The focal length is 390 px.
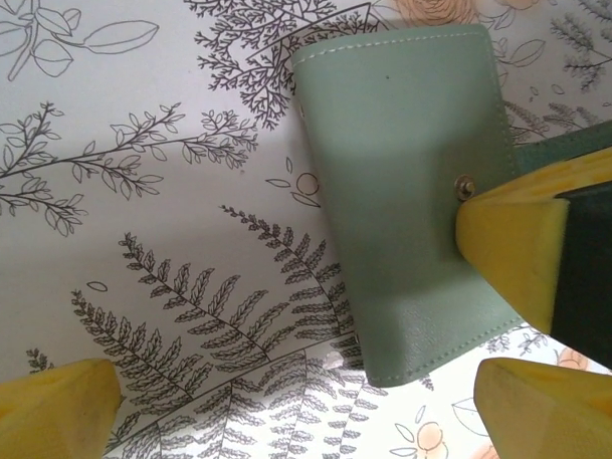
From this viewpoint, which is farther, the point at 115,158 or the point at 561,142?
the point at 561,142

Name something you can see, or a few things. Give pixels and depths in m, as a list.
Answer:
- card holder (406, 190): 0.120 m

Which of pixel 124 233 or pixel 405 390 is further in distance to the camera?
pixel 405 390

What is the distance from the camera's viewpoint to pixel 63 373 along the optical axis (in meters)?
0.079

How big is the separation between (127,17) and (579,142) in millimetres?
162

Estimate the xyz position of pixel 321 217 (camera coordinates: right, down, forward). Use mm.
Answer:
(5, -4, 128)

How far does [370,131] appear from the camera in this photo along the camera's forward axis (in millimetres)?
116

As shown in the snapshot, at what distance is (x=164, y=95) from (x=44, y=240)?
5.1cm

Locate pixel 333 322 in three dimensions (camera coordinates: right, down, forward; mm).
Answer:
(9, 31, 128)

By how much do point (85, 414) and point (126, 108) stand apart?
78 mm

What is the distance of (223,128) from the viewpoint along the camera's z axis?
0.388 ft

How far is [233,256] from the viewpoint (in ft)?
0.389

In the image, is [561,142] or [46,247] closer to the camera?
[46,247]

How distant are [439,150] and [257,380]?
91 mm

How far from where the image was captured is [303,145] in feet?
0.415

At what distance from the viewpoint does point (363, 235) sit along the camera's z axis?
0.386ft

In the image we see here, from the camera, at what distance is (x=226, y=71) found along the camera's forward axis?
11.9cm

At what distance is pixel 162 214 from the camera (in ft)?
0.368
